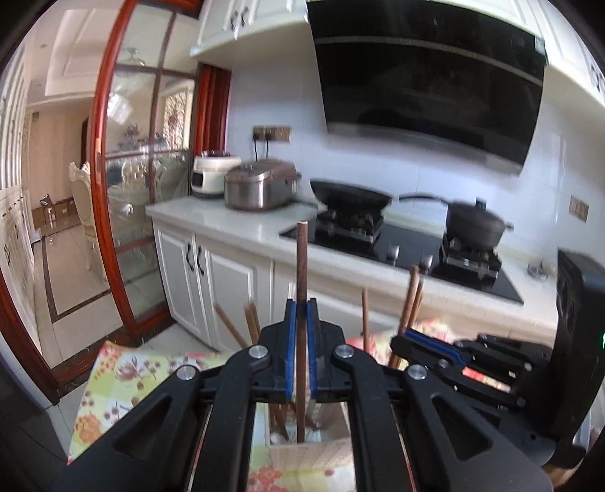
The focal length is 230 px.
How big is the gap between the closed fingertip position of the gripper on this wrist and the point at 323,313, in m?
0.576

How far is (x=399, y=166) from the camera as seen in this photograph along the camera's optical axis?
0.954 meters

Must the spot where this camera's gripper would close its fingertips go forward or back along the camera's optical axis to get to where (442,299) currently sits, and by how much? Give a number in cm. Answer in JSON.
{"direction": "forward", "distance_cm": 34.5}

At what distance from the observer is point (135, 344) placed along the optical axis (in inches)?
43.35

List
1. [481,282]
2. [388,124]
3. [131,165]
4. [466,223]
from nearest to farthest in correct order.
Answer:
[481,282]
[466,223]
[388,124]
[131,165]

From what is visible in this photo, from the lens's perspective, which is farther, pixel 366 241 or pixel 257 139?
pixel 257 139

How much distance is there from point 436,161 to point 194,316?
1.393m

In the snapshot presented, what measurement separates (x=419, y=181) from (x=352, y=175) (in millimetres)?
322

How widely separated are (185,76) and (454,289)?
1683 millimetres

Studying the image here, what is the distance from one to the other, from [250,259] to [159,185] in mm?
908

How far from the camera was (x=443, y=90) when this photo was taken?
22.73 inches

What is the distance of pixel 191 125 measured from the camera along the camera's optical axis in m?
1.213

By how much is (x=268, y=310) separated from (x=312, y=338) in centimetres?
73.6

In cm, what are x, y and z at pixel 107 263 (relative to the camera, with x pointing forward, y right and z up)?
(91.1, -102.0, -7.5)

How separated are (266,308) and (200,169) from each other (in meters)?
0.785

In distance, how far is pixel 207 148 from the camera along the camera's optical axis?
4.358ft

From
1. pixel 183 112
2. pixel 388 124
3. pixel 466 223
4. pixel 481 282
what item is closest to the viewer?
pixel 481 282

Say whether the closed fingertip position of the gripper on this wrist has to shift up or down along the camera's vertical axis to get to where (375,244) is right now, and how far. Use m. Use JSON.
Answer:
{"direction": "up", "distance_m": 0.049}

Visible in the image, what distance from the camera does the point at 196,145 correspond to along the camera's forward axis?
4.118ft

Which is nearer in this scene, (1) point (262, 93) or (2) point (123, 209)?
(2) point (123, 209)

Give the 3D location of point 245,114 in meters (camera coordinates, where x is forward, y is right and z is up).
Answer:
(1.225, -0.339, 0.814)

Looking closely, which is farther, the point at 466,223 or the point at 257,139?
the point at 257,139

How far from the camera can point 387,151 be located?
0.956m

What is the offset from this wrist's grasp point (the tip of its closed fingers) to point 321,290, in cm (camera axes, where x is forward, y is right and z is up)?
(52.7, 5.8, -8.3)

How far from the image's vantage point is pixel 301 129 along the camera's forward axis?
3.639 ft

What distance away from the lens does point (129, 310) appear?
1087mm

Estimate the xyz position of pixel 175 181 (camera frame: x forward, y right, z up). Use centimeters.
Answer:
(128.1, -79.8, 42.9)
